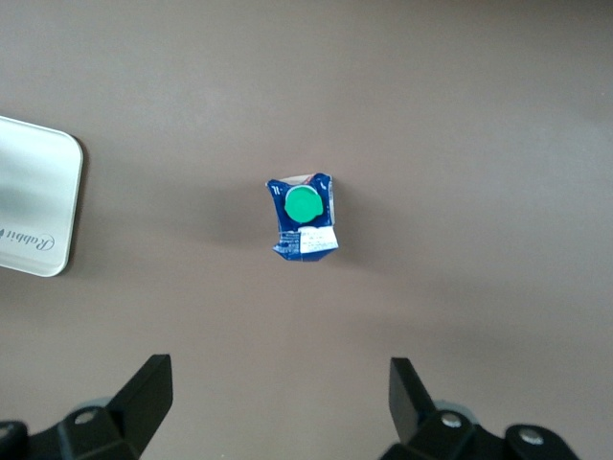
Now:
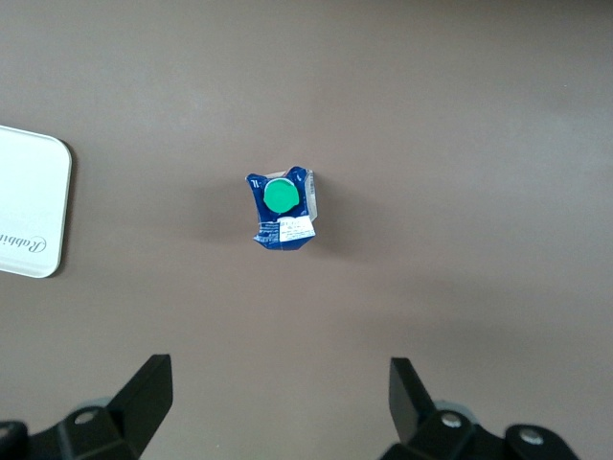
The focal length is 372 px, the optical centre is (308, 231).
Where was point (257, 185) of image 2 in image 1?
[277, 192]
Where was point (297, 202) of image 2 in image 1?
[320, 212]
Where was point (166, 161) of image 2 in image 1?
[179, 161]
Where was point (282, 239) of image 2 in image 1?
[302, 250]
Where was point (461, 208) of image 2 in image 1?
[485, 219]
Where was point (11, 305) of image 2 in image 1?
[17, 303]
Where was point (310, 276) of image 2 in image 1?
[325, 285]
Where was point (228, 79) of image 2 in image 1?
[247, 77]
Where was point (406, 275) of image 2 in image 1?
[425, 287]
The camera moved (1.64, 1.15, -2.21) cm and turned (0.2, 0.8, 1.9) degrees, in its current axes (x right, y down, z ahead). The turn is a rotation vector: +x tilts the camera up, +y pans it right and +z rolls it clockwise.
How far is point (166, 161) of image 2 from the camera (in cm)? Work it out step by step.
Same point in image 1: (179, 161)
Lens distortion: small
Corrected for the turn = (179, 161) rotated by (-0.2, -0.8, -1.9) degrees = (171, 166)
Parallax in x = 171 − 166 = 5 px, too small to triangulate
Depth by eye ≈ 54.9 cm
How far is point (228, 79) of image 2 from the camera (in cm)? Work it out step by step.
Same point in image 1: (247, 77)
Lens distortion: small
Corrected for the turn = (247, 77) rotated by (-0.2, -0.8, -1.9) degrees = (237, 80)
Parallax in x = 237 − 228 = 9 px, too small to triangulate
Depth by eye ≈ 52.9 cm
